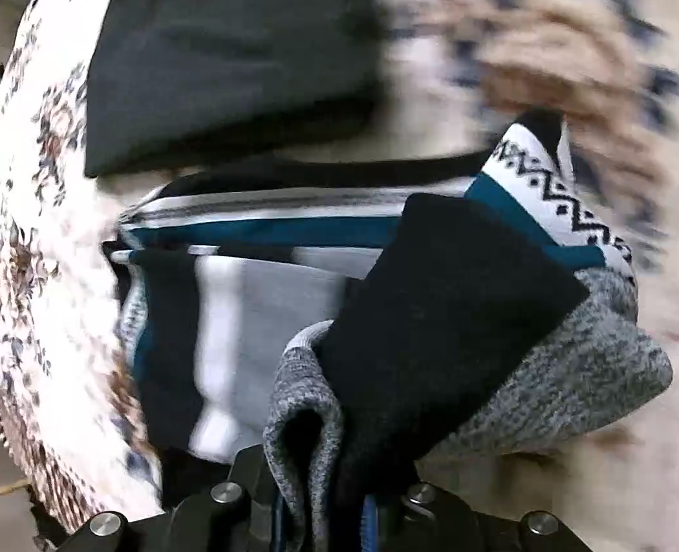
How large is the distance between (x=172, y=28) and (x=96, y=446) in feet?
1.618

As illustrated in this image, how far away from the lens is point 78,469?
46.7 cm

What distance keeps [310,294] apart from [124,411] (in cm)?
28.7

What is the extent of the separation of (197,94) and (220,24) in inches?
2.37

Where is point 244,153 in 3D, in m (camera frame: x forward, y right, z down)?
(0.283, -0.069, -0.091)

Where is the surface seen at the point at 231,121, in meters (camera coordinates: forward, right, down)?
(0.259, -0.074, -0.108)

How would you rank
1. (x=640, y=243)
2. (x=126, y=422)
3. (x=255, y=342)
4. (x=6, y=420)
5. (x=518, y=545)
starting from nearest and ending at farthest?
1. (x=518, y=545)
2. (x=640, y=243)
3. (x=255, y=342)
4. (x=126, y=422)
5. (x=6, y=420)

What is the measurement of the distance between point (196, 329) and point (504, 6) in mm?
316

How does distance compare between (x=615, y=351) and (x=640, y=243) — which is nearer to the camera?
(x=615, y=351)

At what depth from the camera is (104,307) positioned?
39.1cm

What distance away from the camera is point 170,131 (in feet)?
0.937

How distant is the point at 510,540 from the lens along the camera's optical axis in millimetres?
62

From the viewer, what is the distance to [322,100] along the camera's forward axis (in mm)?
232

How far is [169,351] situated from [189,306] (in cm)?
4.7

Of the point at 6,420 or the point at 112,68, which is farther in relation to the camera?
the point at 6,420

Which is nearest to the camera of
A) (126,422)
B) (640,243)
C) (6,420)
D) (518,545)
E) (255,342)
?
(518,545)

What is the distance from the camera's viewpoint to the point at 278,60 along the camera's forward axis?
0.794ft

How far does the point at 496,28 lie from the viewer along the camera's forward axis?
8.12 inches

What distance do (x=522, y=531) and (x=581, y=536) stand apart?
0.710ft

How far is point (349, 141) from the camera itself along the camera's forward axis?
25.6 cm

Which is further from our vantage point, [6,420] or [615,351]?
[6,420]

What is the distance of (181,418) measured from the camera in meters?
0.306

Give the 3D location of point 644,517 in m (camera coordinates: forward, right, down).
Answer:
(0.170, 0.201, 0.150)
